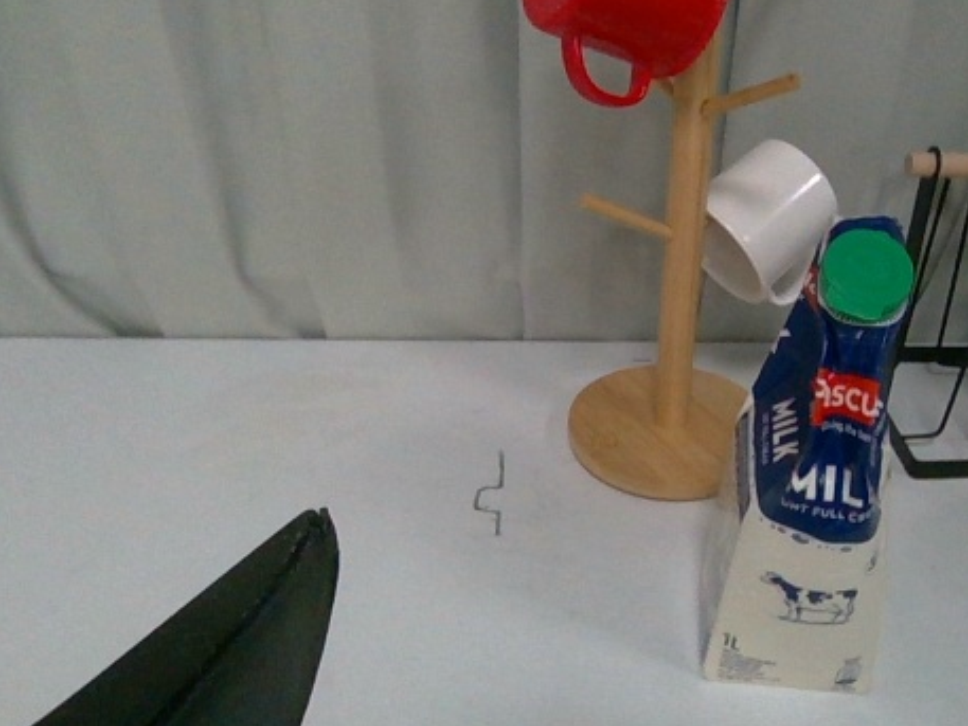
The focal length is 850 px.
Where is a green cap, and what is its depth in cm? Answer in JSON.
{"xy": [867, 265], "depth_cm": 27.3}
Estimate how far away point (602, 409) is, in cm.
52.5
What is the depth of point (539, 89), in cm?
48.2
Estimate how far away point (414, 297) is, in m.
0.583
